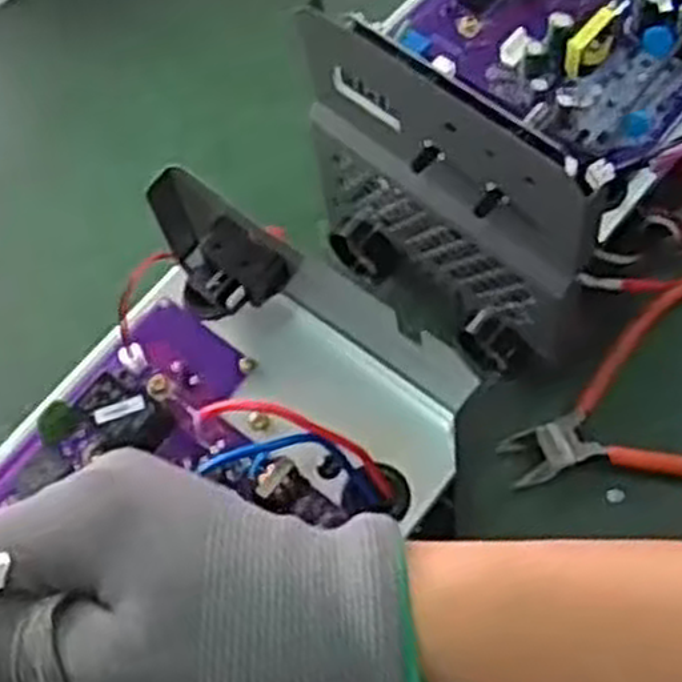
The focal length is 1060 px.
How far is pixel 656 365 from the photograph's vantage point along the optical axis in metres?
0.55

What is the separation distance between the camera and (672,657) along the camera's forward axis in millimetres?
334

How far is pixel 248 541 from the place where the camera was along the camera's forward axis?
0.30 m

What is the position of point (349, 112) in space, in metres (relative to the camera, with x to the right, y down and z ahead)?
(0.004, -0.104, 0.473)

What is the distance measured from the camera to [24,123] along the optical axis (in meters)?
0.66

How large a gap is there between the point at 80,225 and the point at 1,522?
356 mm

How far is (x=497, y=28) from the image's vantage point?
488 mm

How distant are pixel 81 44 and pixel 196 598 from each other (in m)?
0.48

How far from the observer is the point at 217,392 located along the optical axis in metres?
0.43

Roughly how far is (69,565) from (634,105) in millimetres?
299

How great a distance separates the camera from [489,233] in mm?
453

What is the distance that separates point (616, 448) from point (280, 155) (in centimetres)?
25.1

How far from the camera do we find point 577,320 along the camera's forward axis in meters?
0.54

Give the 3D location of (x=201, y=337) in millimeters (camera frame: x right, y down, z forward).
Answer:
(-58, -2, 441)

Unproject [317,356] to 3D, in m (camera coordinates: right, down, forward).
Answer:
(-0.010, 0.005, 0.446)

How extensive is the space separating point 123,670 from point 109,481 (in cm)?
5.0

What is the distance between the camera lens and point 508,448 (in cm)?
54.1

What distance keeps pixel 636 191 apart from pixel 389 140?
0.11 metres
